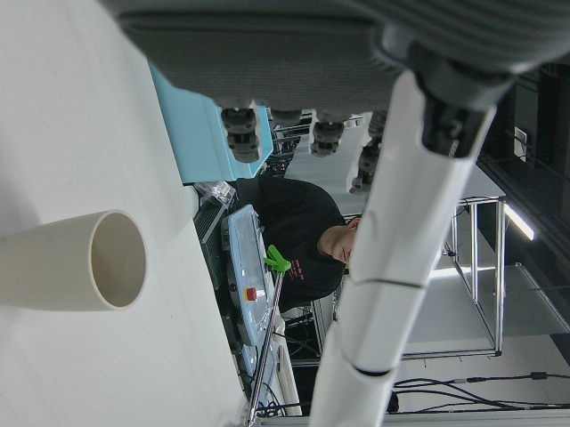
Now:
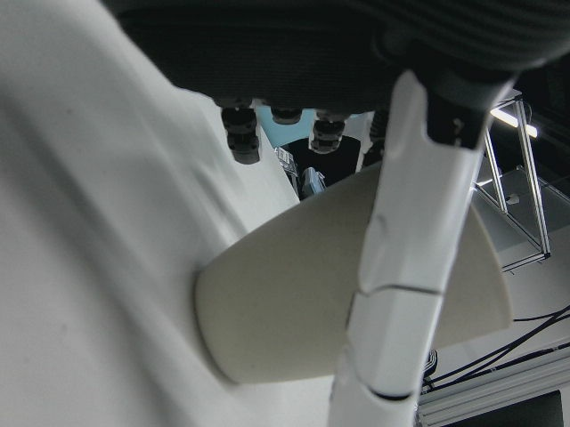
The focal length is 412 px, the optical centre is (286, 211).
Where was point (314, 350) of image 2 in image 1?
[22, 291]
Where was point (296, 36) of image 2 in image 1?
on the gripper
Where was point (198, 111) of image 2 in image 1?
[77, 150]
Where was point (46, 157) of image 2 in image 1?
out of view
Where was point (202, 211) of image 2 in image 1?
[33, 210]
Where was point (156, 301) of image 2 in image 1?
out of view
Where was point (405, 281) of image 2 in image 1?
moved
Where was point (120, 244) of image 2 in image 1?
out of view
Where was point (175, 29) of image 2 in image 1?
on the gripper
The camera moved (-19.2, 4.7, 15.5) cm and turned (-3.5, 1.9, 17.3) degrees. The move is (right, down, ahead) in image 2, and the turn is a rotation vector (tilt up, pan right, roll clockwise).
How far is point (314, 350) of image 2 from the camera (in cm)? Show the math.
Same point in image 1: (22, 291)
Lens distortion: small
Corrected for the turn = (22, 291) rotated by (3.5, -1.9, -17.3) degrees = (39, 344)
Shift in x = 39 - 314 = -275 px
Pixels from centre = 39 - 286 = -247 px
Depth = (focal length × move right - pixels from centre × move ahead) / shift = (412 × (-19.2) - (-247) × 15.5) / (-275) = (-7910.4 - (-3828.5)) / (-275) = -4081.9 / (-275) = 14.8 cm
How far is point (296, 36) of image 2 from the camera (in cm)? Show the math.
Same point in image 1: it moves with the camera, so can't triangulate
Estimated depth ≈ 7.6 cm
